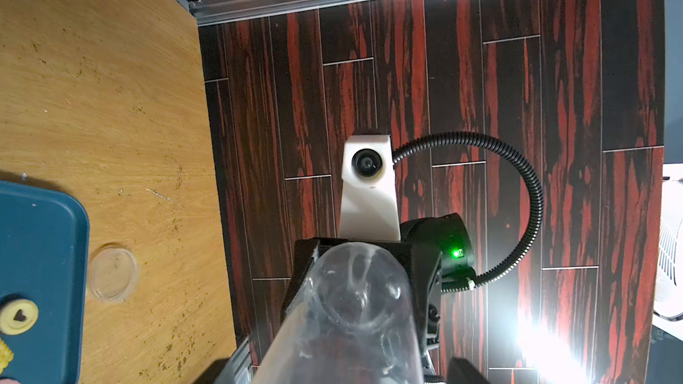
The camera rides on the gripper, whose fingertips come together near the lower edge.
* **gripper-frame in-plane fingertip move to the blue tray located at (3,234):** left by 0.315 meters / down by 0.051 meters
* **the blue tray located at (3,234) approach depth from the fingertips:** 0.169 meters
